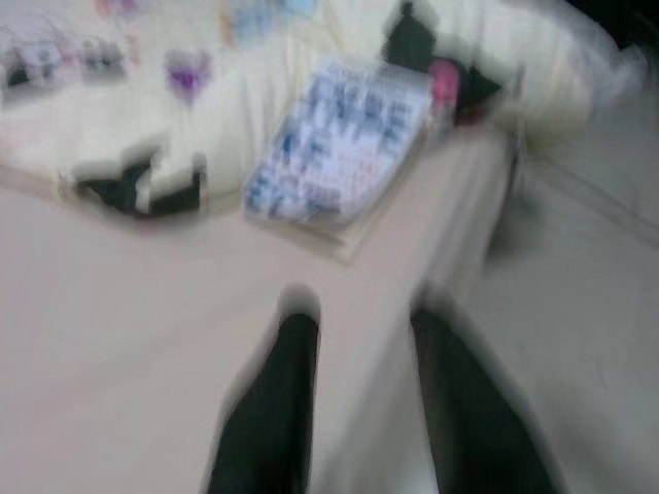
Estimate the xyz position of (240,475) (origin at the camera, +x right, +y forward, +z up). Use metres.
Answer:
(-0.015, 0.067, -0.037)

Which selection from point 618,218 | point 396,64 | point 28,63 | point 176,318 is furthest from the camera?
point 618,218

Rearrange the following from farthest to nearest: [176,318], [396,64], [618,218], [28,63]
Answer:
[618,218] → [28,63] → [396,64] → [176,318]

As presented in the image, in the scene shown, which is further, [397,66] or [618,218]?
[618,218]

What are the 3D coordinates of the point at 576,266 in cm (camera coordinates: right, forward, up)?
(52.1, 90.5, -4.6)

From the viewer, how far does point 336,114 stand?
0.50 m

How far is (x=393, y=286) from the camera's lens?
17.10 inches

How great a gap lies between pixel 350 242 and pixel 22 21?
0.79 m

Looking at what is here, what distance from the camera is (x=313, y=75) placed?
21.15 inches

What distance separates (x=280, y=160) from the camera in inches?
19.69

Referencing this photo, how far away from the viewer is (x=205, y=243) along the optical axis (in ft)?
1.62

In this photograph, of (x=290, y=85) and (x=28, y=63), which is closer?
(x=290, y=85)

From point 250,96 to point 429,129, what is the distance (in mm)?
221

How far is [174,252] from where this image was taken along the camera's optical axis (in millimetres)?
492

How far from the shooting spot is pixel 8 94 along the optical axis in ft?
2.22

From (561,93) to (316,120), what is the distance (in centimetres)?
31.9

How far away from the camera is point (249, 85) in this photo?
517 mm

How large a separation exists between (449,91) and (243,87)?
24.7 cm

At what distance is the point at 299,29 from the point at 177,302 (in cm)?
40.1

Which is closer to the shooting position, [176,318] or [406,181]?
[176,318]

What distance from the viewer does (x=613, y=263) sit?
89.5 cm

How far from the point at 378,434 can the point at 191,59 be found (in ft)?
2.11

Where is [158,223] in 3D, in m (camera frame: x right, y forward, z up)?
(-0.212, 0.505, 0.025)
